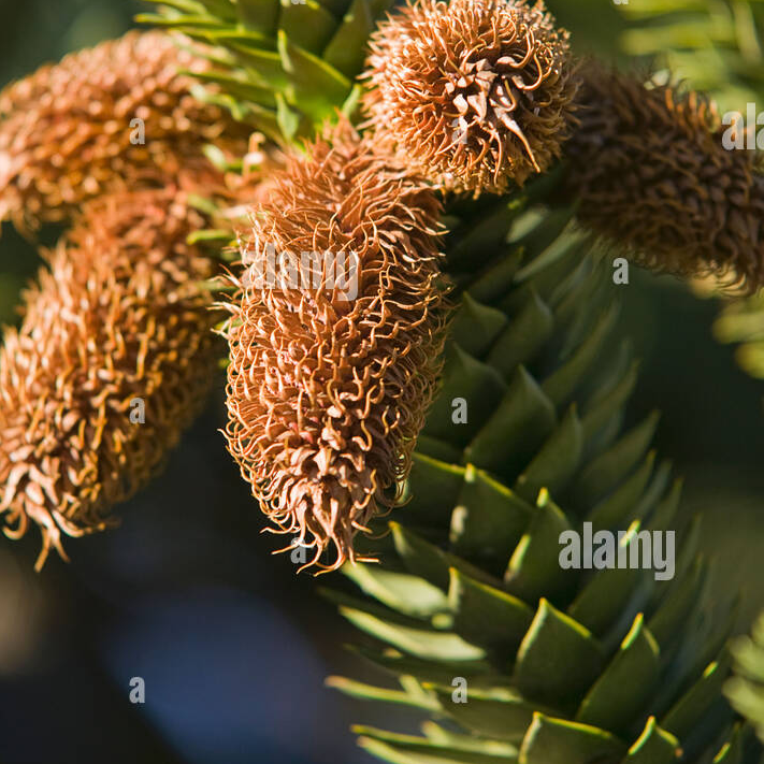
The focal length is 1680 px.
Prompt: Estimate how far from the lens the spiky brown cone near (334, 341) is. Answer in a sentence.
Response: It's roughly 39.7cm from the lens.

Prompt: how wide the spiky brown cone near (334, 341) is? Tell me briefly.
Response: About 5.0cm, judging by the image.

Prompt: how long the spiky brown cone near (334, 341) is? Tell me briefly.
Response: Probably 10.5cm.

